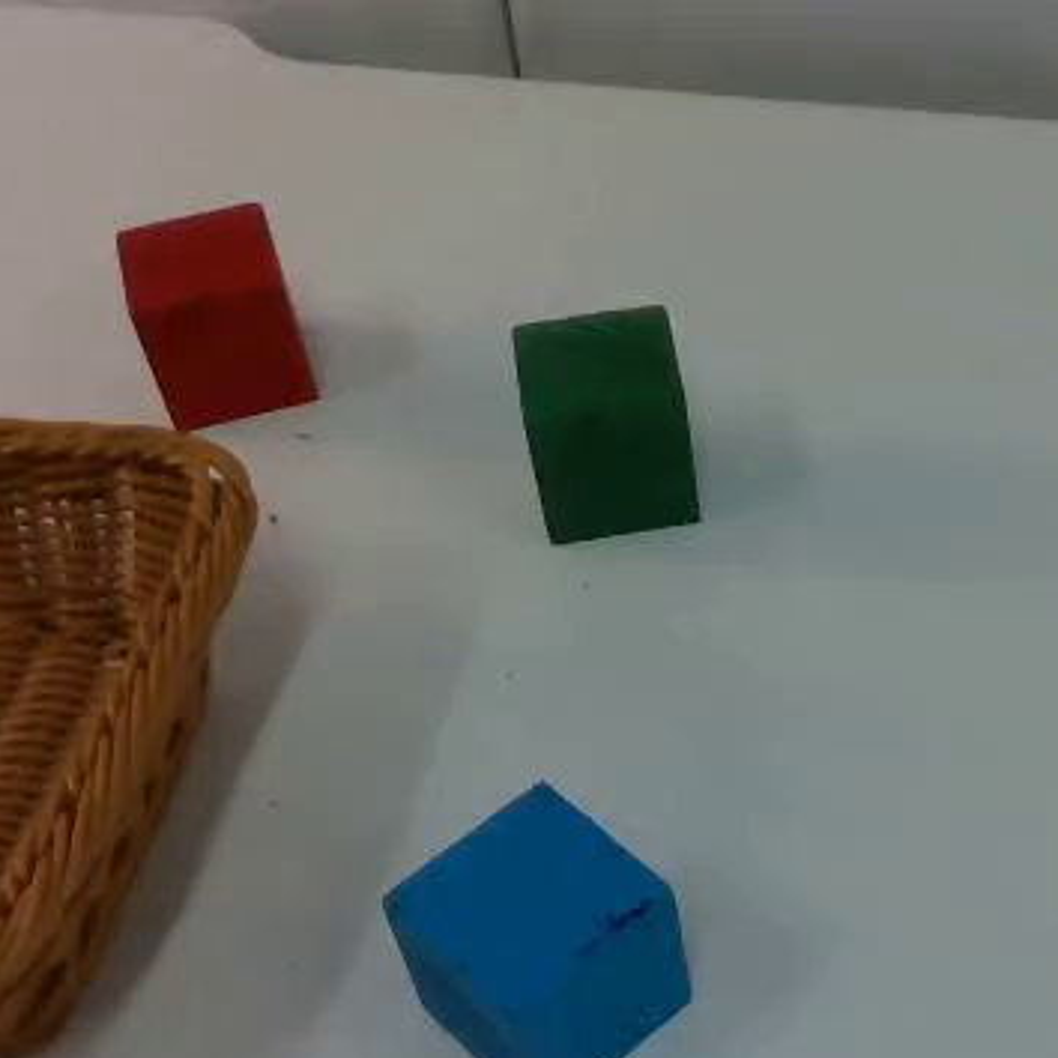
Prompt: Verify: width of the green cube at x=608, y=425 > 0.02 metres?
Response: Yes

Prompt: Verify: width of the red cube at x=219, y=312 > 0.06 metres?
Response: No

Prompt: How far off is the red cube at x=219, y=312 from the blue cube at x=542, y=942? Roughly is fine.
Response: Approx. 0.28 metres

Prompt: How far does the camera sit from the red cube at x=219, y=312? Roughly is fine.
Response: Approx. 0.59 metres

